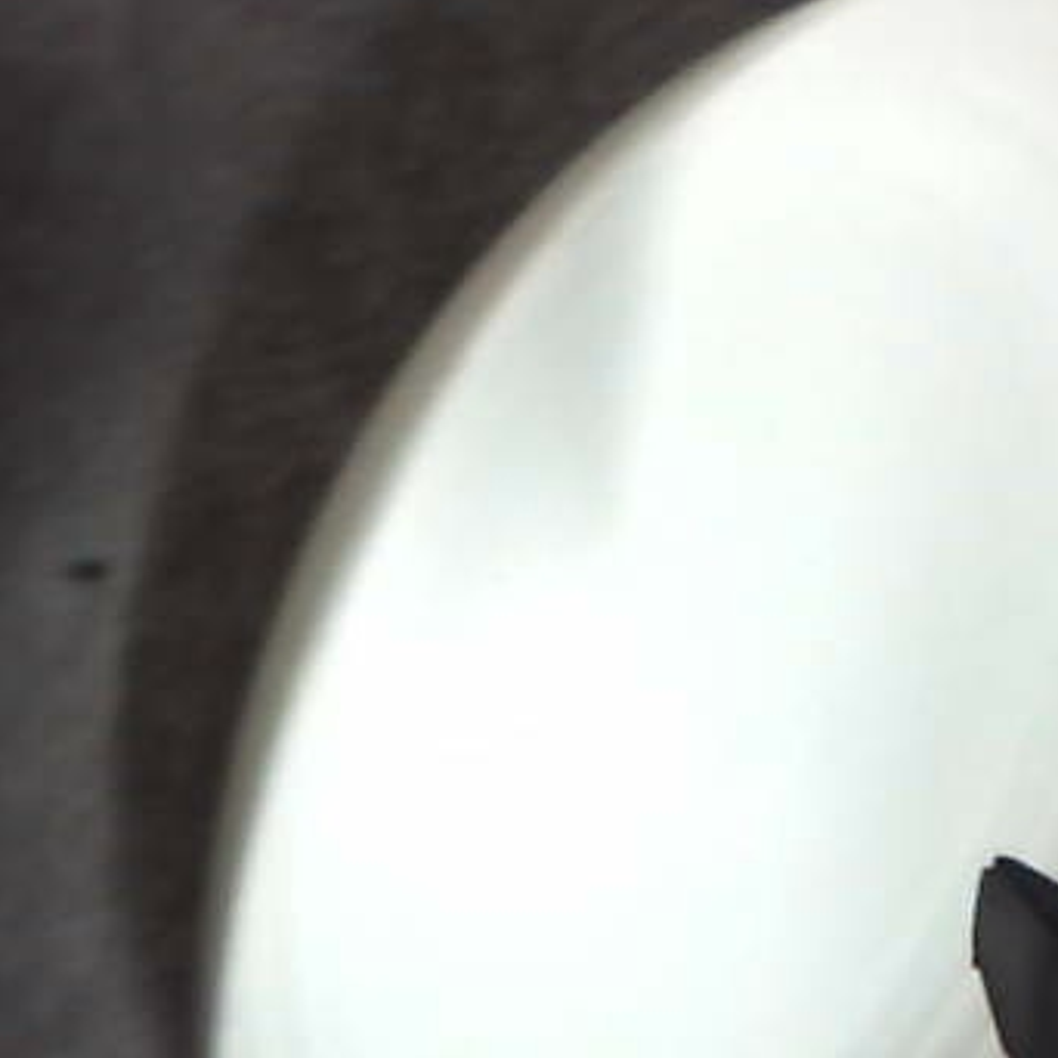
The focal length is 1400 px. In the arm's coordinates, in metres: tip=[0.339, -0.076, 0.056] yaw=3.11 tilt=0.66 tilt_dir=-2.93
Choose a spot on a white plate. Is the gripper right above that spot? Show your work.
White plate: pixel (805, 542)
Going straight down, the gripper lands at: (288, 797)
Offset right in the picture ≈ 0.085 m
Offset up in the picture ≈ 0.017 m
Picture right, in the arm's axes = (cos(yaw), sin(yaw)) = (cos(3.11), sin(3.11)) = (-1.000, 0.032)
Picture up, in the arm's axes = (-sin(yaw), cos(yaw)) = (-0.032, -1.000)
Move = offset right × picture right + offset up × picture up = 0.085 × (-1.000, 0.032) + 0.017 × (-0.032, -1.000) = (-0.086, -0.014) m
Target = tip + move = (0.339, -0.076) + (-0.086, -0.014) = (0.253, -0.090) m
Length of the move = √((-0.086)² + (-0.014)²) = 0.087 m
Lined up (within 0.02 m)? 0.087 ≥ 0.02, so no
